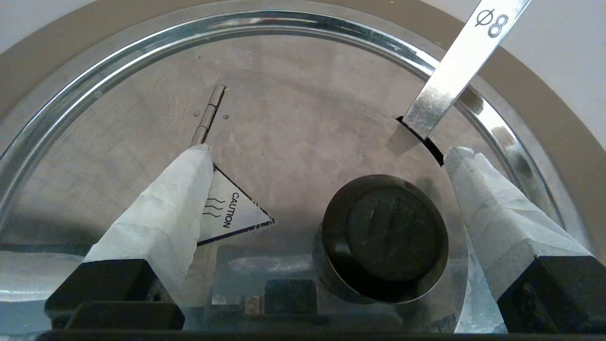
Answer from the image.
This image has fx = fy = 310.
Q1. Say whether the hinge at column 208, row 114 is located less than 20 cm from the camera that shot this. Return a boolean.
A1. true

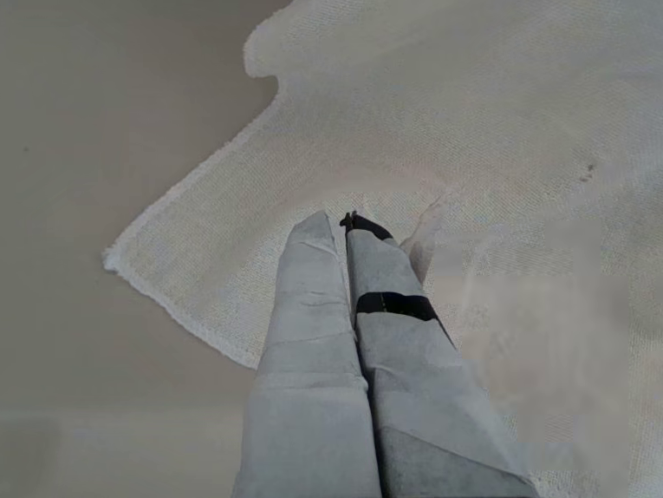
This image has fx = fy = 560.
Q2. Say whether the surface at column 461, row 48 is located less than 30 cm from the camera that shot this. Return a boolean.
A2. true

